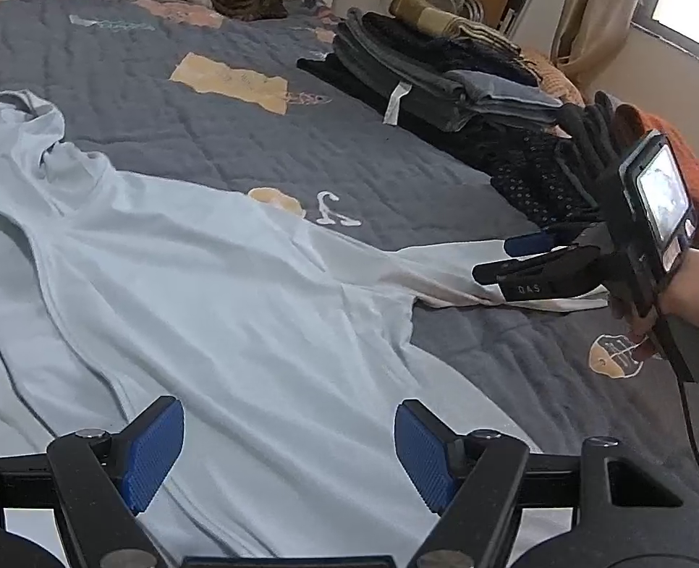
If I drew a straight line from the spot at (634, 238) to the spot at (300, 350), how long would it be?
A) 42.2 in
B) 19.2 in
C) 4.0 in
D) 8.7 in
Answer:
D
Which of the spot at (596, 121) and the spot at (27, 189) is at the front, depth-wise?
A) the spot at (27, 189)
B) the spot at (596, 121)
Answer:
A
Which is further off, the spot at (300, 350) or the spot at (187, 401)?
A) the spot at (187, 401)
B) the spot at (300, 350)
Answer:
B
How much distance separates the camera from the spot at (289, 430)?
A) 11.0 in
B) 5.2 in
Answer:
A
how far is it the spot at (27, 189) to the spot at (187, 401)
A) 9.0 in
B) 4.2 in
C) 19.6 in
Answer:
A
The spot at (634, 238) vs the spot at (478, 528): is the first one nearer the camera?
A) No
B) Yes
Answer:
A
Checking: how far is the spot at (478, 528) from the spot at (289, 430)?
A) 2.1 in
B) 8.7 in
C) 4.3 in
Answer:
B
